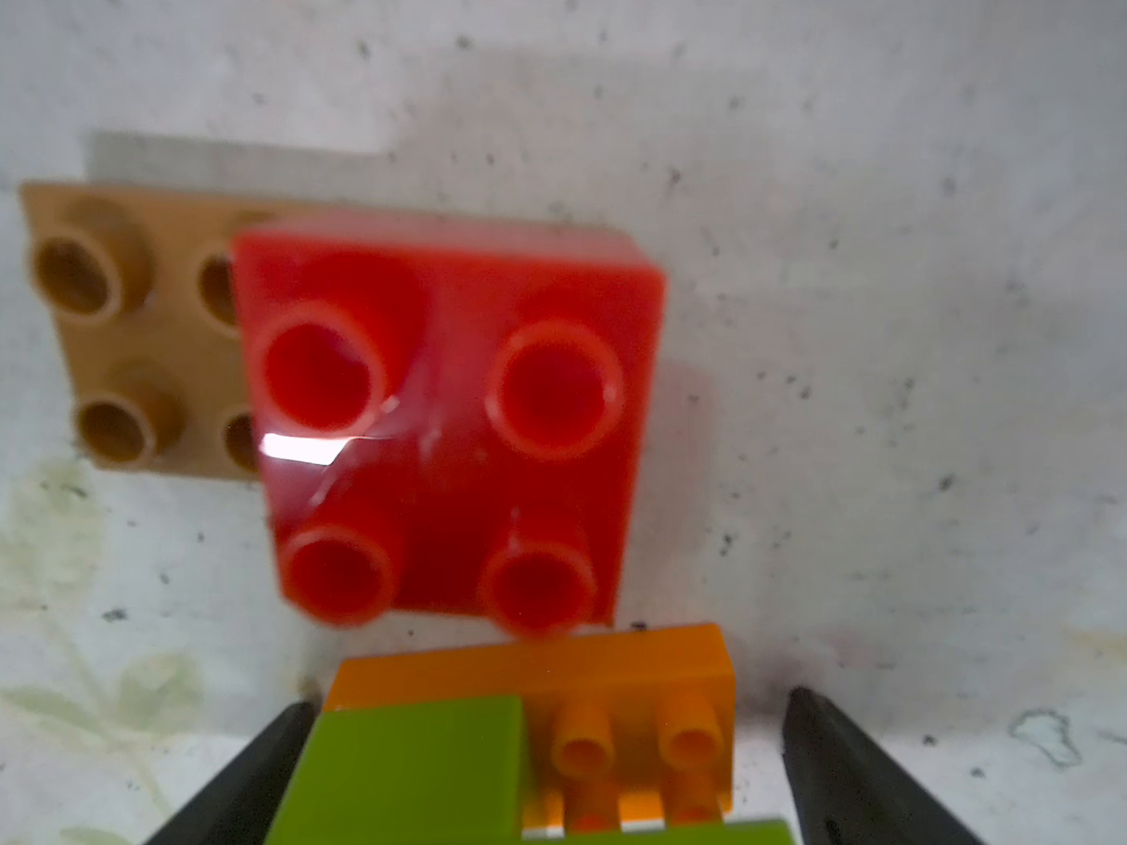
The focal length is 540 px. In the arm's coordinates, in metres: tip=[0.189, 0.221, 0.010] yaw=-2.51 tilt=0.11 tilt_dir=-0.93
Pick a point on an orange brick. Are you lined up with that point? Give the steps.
Orange brick: pixel (618, 666)
Where the gripper would land: (553, 729)
Error right in the image ~ 0.010 m
Error up in the image ~ 0.020 m
Image right, in the arm's axes = (cos(yaw), sin(yaw)) = (cos(-2.51), sin(-2.51)) = (-0.807, -0.590)
Image up, in the arm's axes = (-sin(yaw), cos(yaw)) = (0.590, -0.807)
Move = error right * image right + error up * image up = 0.010 * (-0.807, -0.590) + 0.020 * (0.590, -0.807) = (0.004, -0.022) m
Goal = tip + move = (0.189, 0.221) + (0.004, -0.022) = (0.193, 0.199) m
Distance to move = sqrt(0.004**2 + (-0.022)**2) = 0.022 m
Lined up (within 0.02 m)? 0.022 >= 0.02, so no
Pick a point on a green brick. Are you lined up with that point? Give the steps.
Green brick: pixel (405, 769)
Where the gripper would land: (553, 729)
Error right in the image ~ -0.020 m
Error up in the image ~ 0.017 m, ignoring height (the point only appears below the landing spot because of the viewpoint)
Image right, in the arm's axes = (cos(yaw), sin(yaw)) = (cos(-2.51), sin(-2.51)) = (-0.807, -0.590)
Image up, in the arm's axes = (-sin(yaw), cos(yaw)) = (0.590, -0.807)
Move = error right * image right + error up * image up = -0.020 * (-0.807, -0.590) + 0.017 * (0.590, -0.807) = (0.026, -0.002) m
Goal = tip + move = (0.189, 0.221) + (0.026, -0.002) = (0.215, 0.219) m
Distance to move = sqrt(0.026**2 + (-0.002)**2) = 0.026 m
Lined up (within 0.02 m)? 0.026 >= 0.02, so no
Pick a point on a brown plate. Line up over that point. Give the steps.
Brown plate: pixel (122, 329)
Where the gripper would land: (553, 729)
Error right in the image ~ -0.049 m
Error up in the image ~ 0.069 m
Image right, in the arm's axes = (cos(yaw), sin(yaw)) = (cos(-2.51), sin(-2.51)) = (-0.807, -0.590)
Image up, in the arm's axes = (-sin(yaw), cos(yaw)) = (0.590, -0.807)
Move = error right * image right + error up * image up = -0.049 * (-0.807, -0.590) + 0.069 * (0.590, -0.807) = (0.080, -0.027) m
Goal = tip + move = (0.189, 0.221) + (0.080, -0.027) = (0.269, 0.194) m
Distance to move = sqrt(0.080**2 + (-0.027)**2) = 0.084 m
Lined up before moving (within 0.02 m)? 0.084 >= 0.02, so no
